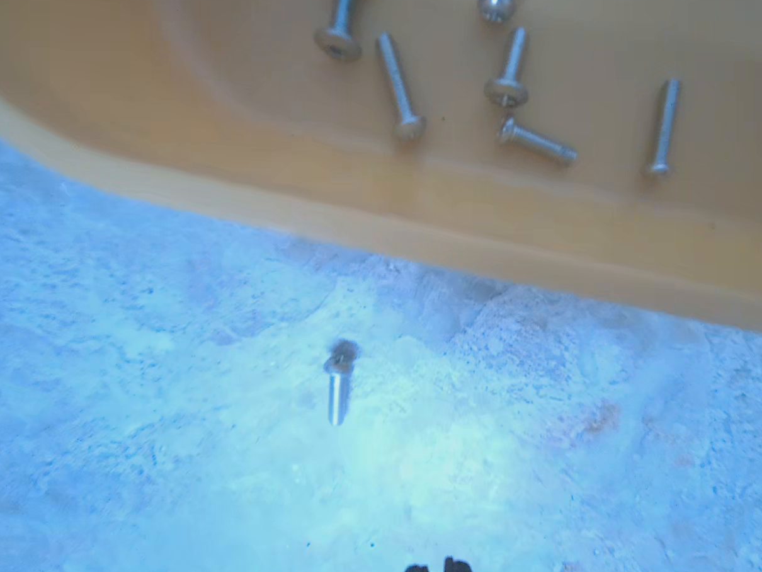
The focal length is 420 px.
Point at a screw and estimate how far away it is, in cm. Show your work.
Location: (513, 133)
Opposite edges: (500, 127), (571, 164)
Apparent size = √((571 - 500)² + (164 - 127)²) = 80 px
Actual size ≈ 2.3 cm
Distance = focal length · actual size / apparent size = 420 · 2.3 / 80 = 12.1 cm
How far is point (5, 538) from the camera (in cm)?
17.9
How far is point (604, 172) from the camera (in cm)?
12.3
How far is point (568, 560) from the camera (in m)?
0.17
